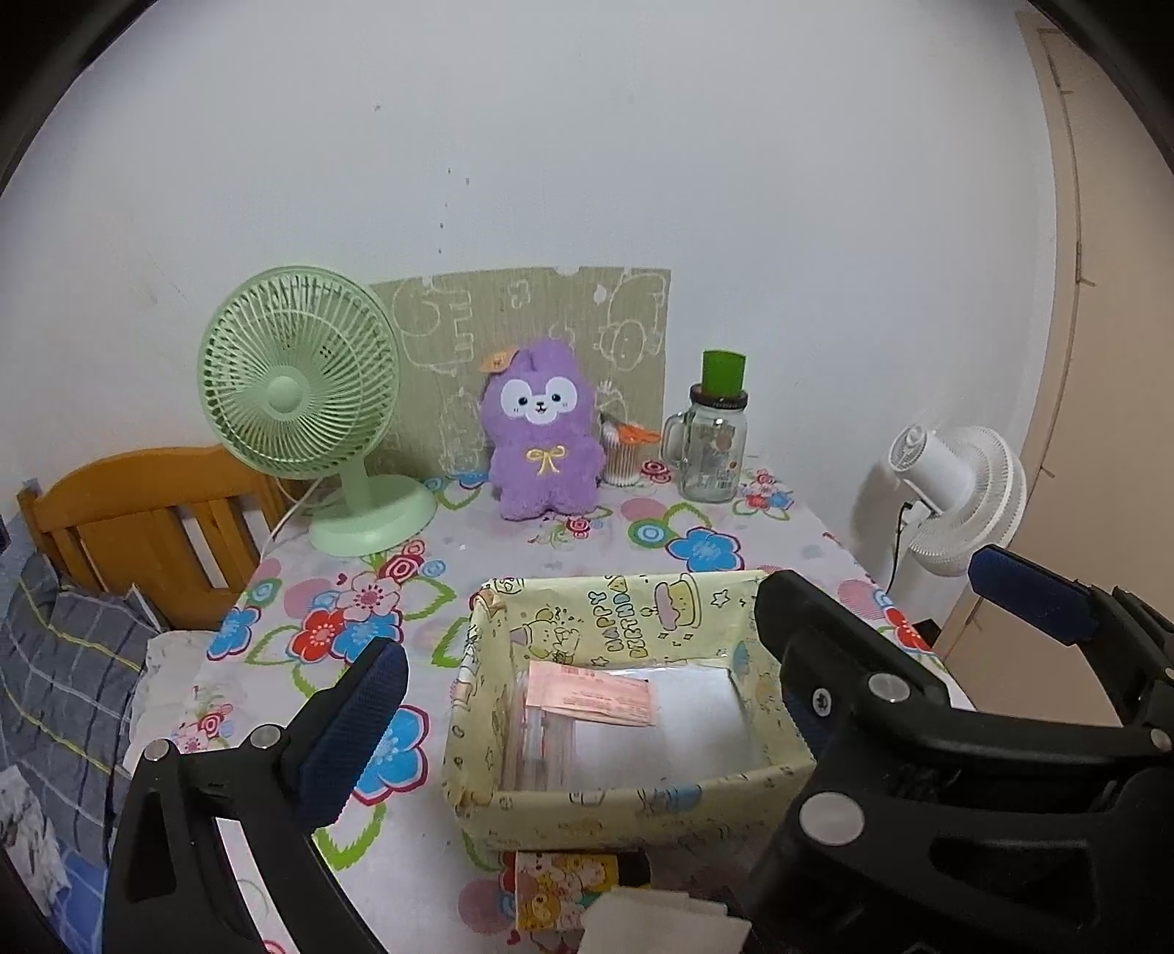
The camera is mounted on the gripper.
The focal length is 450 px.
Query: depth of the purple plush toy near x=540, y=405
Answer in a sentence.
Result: The range from the camera to the purple plush toy near x=540, y=405 is 50.5 centimetres.
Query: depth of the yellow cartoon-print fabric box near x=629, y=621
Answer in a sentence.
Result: The range from the camera to the yellow cartoon-print fabric box near x=629, y=621 is 29.8 centimetres.
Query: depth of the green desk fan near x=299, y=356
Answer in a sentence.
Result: The range from the camera to the green desk fan near x=299, y=356 is 30.4 centimetres.
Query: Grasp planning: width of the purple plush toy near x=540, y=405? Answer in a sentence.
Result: Measured across, the purple plush toy near x=540, y=405 comes to 12.0 centimetres.
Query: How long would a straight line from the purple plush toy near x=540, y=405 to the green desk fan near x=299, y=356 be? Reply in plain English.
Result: Straight-line distance, the purple plush toy near x=540, y=405 to the green desk fan near x=299, y=356: 27.3 centimetres.
